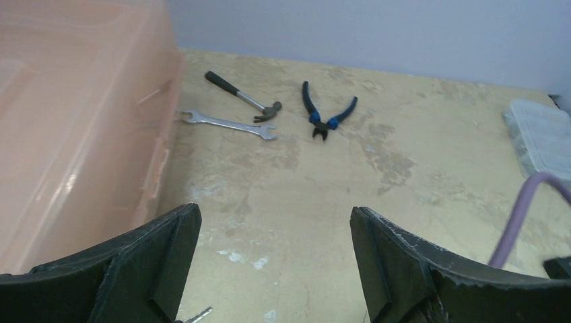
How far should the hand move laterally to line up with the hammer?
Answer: left 0.032 m
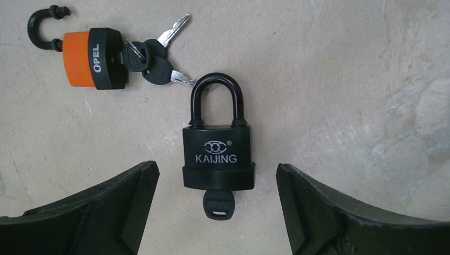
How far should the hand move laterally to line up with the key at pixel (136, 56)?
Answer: left 0.061 m
